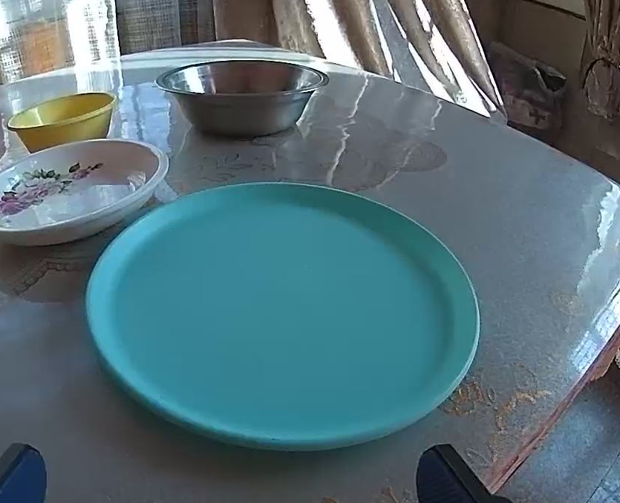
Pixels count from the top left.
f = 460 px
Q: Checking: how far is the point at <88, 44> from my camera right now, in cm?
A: 100
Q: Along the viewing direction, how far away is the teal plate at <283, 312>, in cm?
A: 22
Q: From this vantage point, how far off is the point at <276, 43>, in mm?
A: 1158
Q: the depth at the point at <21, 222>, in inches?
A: 11
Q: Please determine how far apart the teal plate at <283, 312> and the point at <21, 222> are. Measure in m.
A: 0.20
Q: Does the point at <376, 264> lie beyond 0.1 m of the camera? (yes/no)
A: Yes
